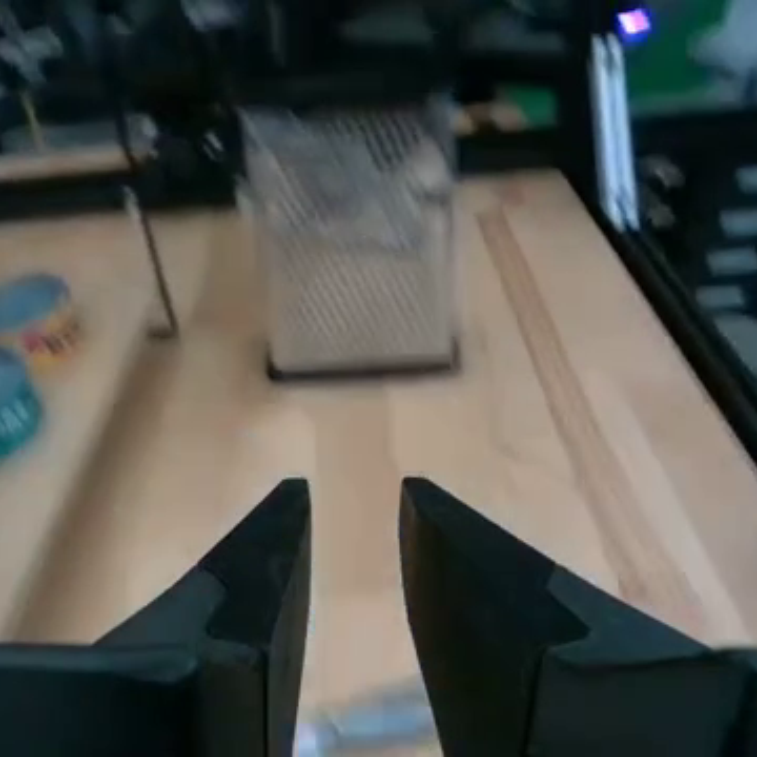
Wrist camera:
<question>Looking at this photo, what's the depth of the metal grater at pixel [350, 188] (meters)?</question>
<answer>It's 0.373 m away.</answer>
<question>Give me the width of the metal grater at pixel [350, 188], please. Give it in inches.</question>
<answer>Something like 4.4 in.</answer>
